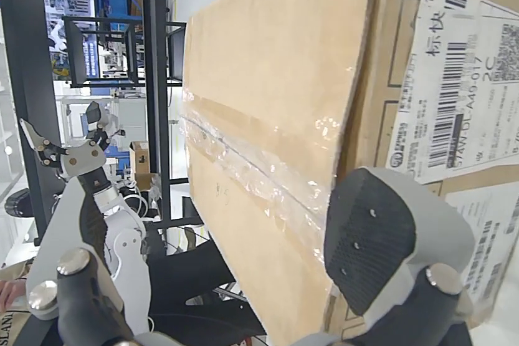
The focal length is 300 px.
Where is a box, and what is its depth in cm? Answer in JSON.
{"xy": [404, 43], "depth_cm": 11.9}
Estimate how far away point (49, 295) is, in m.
0.072
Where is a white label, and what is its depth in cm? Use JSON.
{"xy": [484, 67], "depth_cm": 13.8}
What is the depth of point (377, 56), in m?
0.117
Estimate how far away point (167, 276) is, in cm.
92.3
